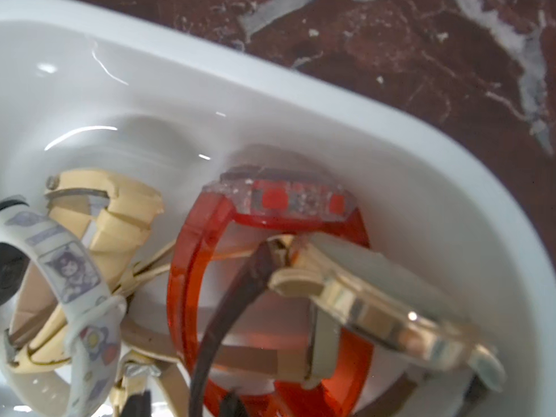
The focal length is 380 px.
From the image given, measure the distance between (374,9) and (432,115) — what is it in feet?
0.132

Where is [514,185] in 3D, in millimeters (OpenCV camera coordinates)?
(76, -8, 154)

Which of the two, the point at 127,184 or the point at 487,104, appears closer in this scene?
the point at 127,184

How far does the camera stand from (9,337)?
0.105m

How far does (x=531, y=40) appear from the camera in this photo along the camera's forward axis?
153 millimetres

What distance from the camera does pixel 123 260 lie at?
0.109 metres

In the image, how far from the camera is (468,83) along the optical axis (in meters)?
0.151

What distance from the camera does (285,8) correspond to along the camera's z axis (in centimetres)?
14.2

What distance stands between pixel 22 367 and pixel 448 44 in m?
0.173

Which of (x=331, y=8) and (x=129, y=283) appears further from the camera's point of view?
(x=331, y=8)

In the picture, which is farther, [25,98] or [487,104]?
[487,104]

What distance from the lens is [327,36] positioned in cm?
14.4

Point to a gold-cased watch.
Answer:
(400,314)

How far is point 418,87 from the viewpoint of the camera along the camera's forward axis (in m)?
0.149

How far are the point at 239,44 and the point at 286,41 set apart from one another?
0.017 metres

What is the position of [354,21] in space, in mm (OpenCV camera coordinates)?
(25, -62, 145)

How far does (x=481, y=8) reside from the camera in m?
0.150
